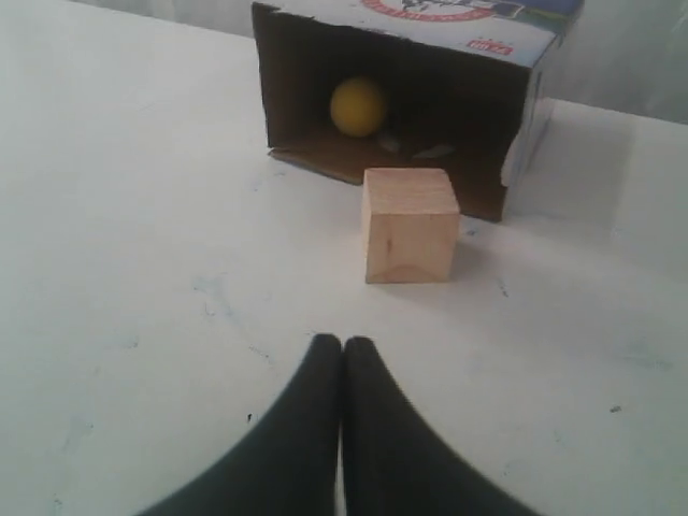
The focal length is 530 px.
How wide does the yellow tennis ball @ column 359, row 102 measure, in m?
0.057 metres.

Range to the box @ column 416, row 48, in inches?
15.6 inches.

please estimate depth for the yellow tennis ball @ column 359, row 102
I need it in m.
0.523 metres.

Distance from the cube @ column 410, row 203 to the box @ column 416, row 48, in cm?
12.6 centimetres.

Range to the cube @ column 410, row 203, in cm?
35.4 centimetres.

